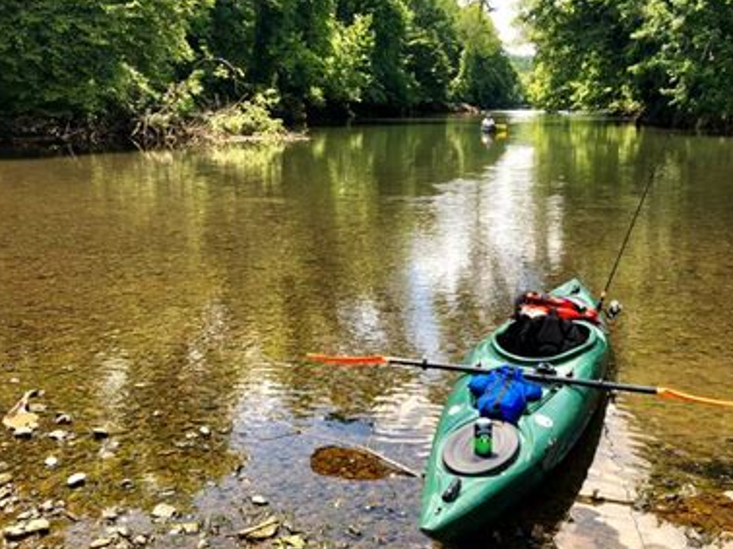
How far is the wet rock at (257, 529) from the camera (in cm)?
518.0
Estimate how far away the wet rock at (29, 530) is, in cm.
506.2
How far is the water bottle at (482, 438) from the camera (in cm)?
512.9
